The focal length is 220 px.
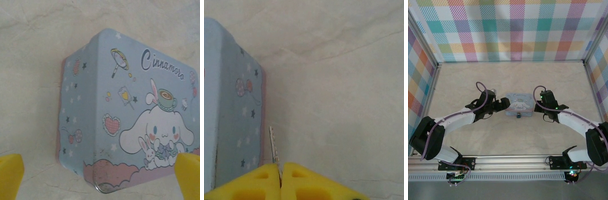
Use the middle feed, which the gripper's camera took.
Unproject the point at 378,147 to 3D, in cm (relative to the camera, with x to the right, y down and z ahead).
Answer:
(5.0, 3.2, 15.9)

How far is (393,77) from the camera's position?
165 millimetres

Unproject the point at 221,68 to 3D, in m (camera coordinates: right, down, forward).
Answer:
(-0.041, -0.016, 0.106)

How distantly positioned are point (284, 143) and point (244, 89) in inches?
2.26

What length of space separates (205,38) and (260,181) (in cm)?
7.7

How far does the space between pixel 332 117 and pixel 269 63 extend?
0.221 ft

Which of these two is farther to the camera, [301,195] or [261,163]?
[261,163]

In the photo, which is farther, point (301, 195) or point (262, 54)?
point (262, 54)

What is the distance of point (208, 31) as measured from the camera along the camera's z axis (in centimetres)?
10.9

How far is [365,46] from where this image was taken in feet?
0.565

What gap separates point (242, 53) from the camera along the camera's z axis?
13.3 cm

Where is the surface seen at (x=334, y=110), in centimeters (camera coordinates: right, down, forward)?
(2.2, 0.7, 16.8)

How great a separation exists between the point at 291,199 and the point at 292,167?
0.072ft

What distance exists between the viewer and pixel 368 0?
178 mm

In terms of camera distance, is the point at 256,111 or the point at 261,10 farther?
the point at 261,10

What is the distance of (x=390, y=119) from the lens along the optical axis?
16.1 centimetres

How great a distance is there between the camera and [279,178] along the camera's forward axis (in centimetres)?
7.8

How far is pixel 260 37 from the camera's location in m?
0.188

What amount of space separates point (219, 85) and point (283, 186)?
0.191 feet

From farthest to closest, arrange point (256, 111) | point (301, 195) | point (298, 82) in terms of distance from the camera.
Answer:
point (298, 82)
point (256, 111)
point (301, 195)

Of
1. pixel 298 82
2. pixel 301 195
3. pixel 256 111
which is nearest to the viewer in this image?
pixel 301 195

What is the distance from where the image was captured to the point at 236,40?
0.191 meters
